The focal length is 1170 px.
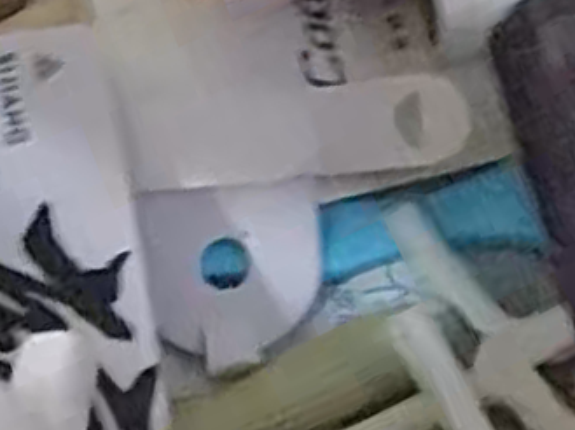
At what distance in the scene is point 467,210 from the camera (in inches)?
13.67

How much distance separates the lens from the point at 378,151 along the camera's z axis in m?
0.334

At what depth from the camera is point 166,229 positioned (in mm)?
329

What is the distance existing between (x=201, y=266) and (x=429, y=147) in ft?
0.237

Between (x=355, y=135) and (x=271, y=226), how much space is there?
0.036m

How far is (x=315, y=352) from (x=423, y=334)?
1.18 inches

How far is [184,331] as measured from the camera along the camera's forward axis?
1.099 ft

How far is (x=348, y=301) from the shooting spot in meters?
0.350

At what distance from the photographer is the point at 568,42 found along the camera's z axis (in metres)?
0.307

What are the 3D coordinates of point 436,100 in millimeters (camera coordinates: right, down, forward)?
(41, -32, 327)

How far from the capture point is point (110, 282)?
11.64 inches

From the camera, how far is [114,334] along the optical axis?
29.0 centimetres

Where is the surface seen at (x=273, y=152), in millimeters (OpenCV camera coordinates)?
(-4, -18, 335)

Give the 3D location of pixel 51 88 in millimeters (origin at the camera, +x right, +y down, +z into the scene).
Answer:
(-65, -35, 317)

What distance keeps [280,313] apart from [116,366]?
7.1cm

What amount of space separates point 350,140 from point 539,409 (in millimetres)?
88

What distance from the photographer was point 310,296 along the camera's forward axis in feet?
1.139

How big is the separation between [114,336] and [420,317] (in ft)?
0.276
